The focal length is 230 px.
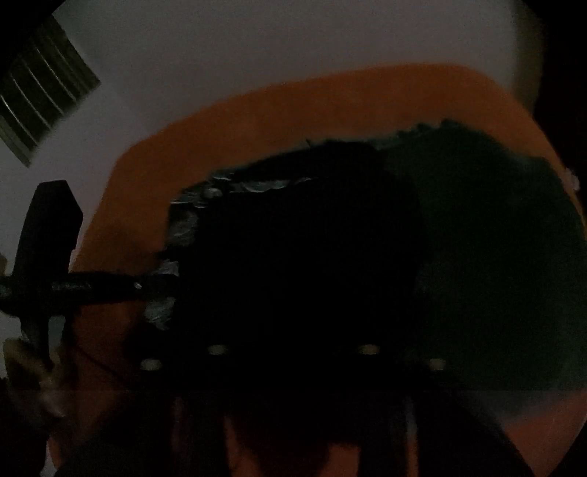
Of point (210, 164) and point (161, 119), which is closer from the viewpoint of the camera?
point (210, 164)

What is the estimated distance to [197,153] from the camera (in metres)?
0.546

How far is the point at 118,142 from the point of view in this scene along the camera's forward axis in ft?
3.094

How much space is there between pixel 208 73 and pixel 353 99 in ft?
1.850

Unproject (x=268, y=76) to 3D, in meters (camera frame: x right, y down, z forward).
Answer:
(-0.079, -0.583, 0.599)

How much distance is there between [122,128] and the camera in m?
0.851

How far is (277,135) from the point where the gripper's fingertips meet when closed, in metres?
0.427

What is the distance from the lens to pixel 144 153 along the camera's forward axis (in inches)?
30.43

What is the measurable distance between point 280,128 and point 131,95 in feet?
2.899

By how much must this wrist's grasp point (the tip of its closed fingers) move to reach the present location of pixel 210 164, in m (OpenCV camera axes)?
(-0.196, -0.240, 0.361)

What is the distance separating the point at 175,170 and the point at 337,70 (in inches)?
22.98

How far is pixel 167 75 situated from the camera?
1.943 feet

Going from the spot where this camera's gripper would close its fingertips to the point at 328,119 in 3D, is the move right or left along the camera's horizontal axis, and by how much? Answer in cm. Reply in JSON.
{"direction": "right", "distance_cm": 7.6}

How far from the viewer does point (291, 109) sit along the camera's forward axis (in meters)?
0.485

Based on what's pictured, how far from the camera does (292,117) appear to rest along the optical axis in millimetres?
462

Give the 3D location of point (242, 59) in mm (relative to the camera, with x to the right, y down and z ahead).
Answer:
(-165, -634, 543)

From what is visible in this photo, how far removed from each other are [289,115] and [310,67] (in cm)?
27.6

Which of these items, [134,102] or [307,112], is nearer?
[307,112]

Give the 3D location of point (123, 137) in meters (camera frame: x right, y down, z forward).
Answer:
(-0.975, -0.645, 0.909)

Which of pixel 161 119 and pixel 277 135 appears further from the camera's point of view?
pixel 161 119

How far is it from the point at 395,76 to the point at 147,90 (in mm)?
971

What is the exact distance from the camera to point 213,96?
27.01 inches

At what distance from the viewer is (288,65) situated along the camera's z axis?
1.813 feet

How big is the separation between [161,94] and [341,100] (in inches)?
30.84
